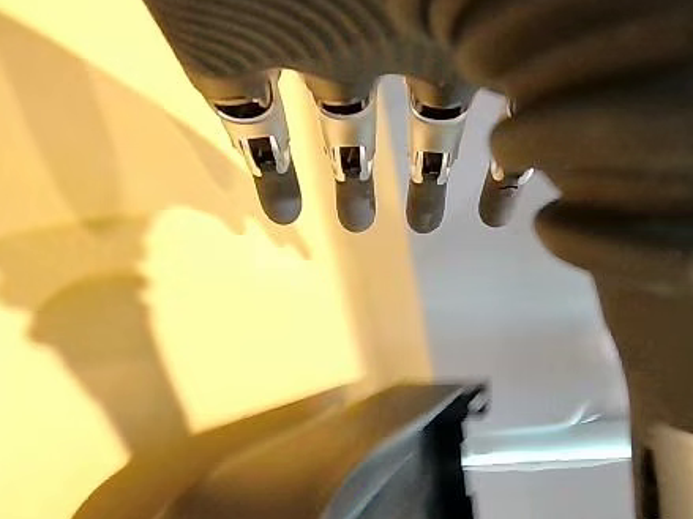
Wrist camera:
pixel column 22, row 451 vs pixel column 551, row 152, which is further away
Pixel column 22, row 451

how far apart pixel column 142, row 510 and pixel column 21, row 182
Roughly 11 centimeters

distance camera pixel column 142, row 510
Roughly 16 centimeters

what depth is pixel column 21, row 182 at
Roughly 17 centimeters

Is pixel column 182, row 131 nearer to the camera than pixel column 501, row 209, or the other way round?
Pixel column 501, row 209

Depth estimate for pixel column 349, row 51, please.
Roughly 9 centimeters

